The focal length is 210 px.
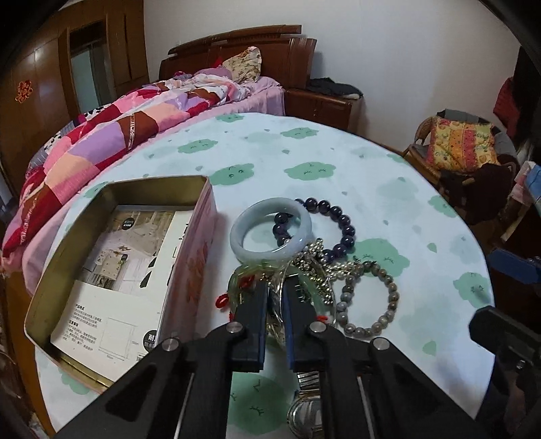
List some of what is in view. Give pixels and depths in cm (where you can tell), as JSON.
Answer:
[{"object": "open pink tin box", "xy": [200, 257], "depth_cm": 15.6}, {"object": "cloud-print tablecloth", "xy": [389, 203], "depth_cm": 22.6}, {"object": "grey-brown bead bracelet", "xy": [372, 297]}, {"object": "pale jade bangle", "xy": [271, 230]}, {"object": "translucent green bangle", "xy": [241, 270]}, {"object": "metal-band wristwatch", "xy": [304, 402]}]

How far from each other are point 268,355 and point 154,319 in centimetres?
9.1

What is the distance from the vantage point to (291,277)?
5.00 inches

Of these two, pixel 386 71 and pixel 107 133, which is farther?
pixel 386 71

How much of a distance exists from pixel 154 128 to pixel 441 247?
104.9 centimetres

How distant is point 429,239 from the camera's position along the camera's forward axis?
0.603 feet

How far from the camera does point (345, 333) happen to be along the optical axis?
132 mm

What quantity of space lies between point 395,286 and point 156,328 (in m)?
0.20

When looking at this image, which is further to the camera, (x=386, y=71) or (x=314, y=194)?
(x=386, y=71)

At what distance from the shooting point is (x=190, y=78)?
1486 millimetres

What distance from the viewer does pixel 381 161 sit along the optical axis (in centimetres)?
28.4

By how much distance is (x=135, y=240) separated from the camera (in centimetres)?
18.7

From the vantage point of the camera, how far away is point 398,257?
0.17 metres

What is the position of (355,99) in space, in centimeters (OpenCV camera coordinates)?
(60.7, -98.4, 121.5)

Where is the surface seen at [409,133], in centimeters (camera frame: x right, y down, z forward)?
(116.2, -84.9, 134.0)

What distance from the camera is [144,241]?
0.19 metres

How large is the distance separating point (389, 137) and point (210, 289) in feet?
6.27

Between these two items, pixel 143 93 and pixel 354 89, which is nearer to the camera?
pixel 143 93
